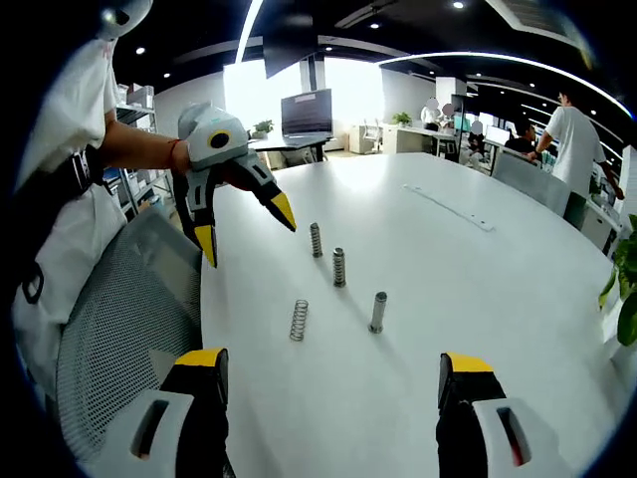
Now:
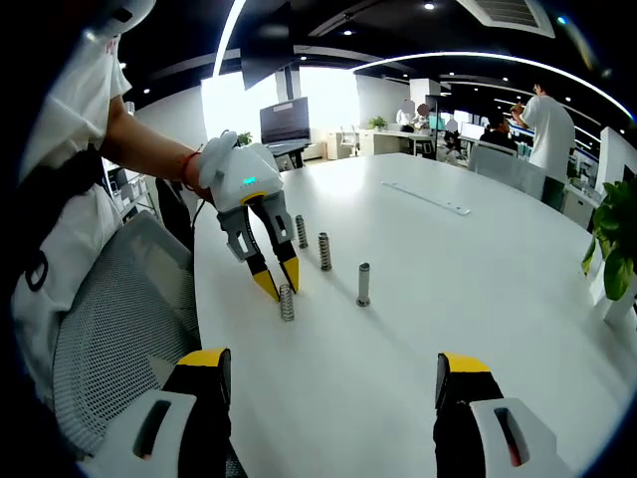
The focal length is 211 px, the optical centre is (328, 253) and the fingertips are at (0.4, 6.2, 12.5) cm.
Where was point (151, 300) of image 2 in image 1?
[155, 302]
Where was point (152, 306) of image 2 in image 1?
[156, 308]
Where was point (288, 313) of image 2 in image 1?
[297, 332]
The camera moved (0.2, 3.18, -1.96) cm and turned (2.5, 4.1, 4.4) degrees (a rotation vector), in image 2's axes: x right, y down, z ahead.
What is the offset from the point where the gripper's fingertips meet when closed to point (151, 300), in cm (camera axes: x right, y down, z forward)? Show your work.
Same point in image 1: (155, 302)
Lens distortion: too large to triangulate
Depth ~ 21.4 cm
Right of the camera ~ -25.0 cm
Down from the camera ~ 6.6 cm
From the fingertips = (right, down, depth) - fingertips = (-25.0, 6.6, 21.4) - (0.4, 6.2, 12.5) = (-25.4, 0.4, 8.9) cm
Would closing now pinch that exact spot? no
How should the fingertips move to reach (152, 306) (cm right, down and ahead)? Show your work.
Same point in image 1: (156, 308)
Lens distortion: too large to triangulate
Depth ~ 20.9 cm
Right of the camera ~ -24.3 cm
Down from the camera ~ 7.3 cm
From the fingertips = (right, down, depth) - fingertips = (-24.3, 7.3, 20.9) - (0.4, 6.2, 12.5) = (-24.7, 1.1, 8.4) cm
Would closing now pinch that exact spot? no
